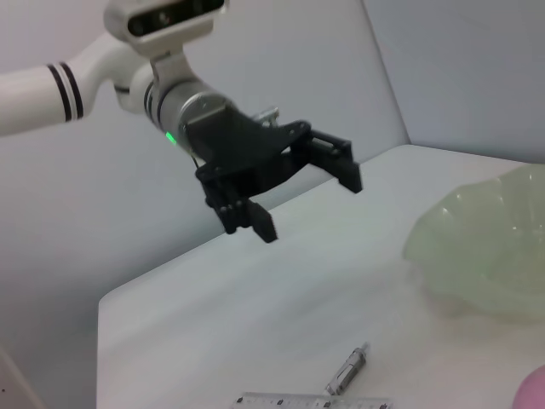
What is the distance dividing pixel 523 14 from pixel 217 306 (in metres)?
0.500

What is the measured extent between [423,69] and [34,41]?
0.588 m

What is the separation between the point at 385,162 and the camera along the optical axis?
35.61 inches

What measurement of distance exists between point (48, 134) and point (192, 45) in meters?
0.261

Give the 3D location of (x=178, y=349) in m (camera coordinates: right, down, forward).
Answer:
(-0.113, 0.163, 0.586)

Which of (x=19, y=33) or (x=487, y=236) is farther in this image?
(x=19, y=33)

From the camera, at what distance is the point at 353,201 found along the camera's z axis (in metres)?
0.790

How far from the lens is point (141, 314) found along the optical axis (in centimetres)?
71.0

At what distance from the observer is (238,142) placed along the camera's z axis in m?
0.381

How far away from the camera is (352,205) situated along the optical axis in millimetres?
777

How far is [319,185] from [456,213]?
0.412 meters

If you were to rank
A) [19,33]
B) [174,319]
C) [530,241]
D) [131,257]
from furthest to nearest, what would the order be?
[131,257] > [19,33] > [174,319] > [530,241]

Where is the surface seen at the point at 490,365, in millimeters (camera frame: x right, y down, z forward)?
(158, 118, 387)

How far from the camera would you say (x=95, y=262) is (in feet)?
2.769

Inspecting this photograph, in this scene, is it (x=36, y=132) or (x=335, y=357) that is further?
(x=36, y=132)

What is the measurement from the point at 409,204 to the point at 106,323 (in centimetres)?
45.2

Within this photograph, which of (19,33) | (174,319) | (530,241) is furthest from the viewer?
(19,33)

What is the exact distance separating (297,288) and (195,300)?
0.512 ft

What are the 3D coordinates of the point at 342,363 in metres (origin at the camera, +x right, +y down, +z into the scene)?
(0.056, 0.138, 0.453)

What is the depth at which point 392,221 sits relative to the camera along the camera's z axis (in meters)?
0.675

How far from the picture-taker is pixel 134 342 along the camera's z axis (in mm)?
645

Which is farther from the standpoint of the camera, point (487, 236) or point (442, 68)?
point (442, 68)

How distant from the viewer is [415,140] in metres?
0.934
